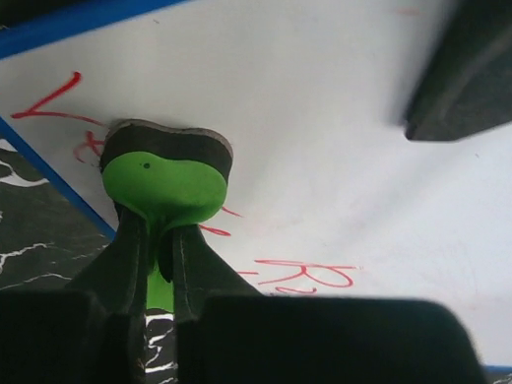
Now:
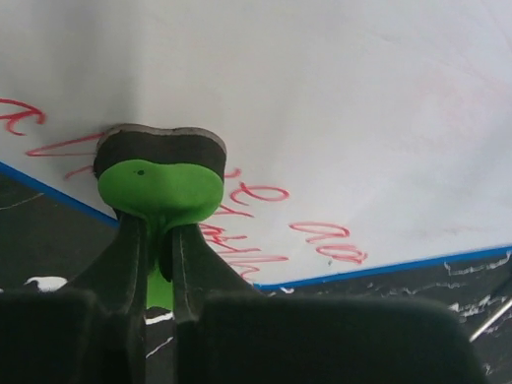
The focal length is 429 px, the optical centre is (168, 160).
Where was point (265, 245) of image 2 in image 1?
hidden
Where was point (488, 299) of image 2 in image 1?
hidden
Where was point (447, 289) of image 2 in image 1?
hidden
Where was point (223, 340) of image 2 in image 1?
on the gripper
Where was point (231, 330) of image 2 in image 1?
on the gripper
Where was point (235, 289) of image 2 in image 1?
on the gripper
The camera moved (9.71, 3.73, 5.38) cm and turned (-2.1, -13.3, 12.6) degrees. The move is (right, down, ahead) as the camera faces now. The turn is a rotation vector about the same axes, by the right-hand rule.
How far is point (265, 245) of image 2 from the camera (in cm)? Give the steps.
In image 1: hidden, so can't triangulate
Depth by eye ≈ 18.2 cm
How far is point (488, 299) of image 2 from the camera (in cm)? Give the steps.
In image 1: hidden, so can't triangulate
Depth by eye ≈ 31.9 cm
